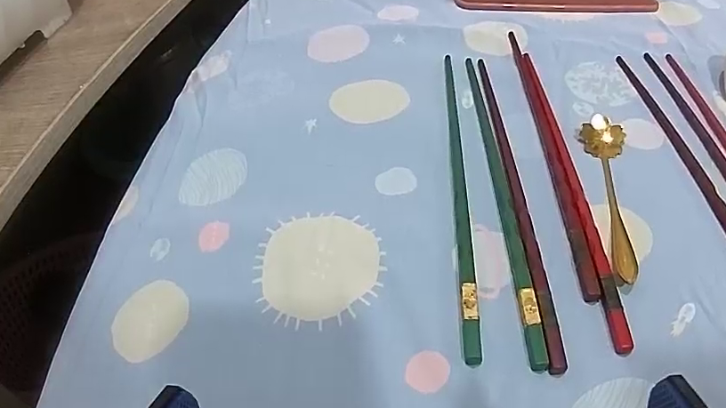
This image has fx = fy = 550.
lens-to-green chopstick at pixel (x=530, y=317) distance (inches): 9
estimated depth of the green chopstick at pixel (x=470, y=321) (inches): 9
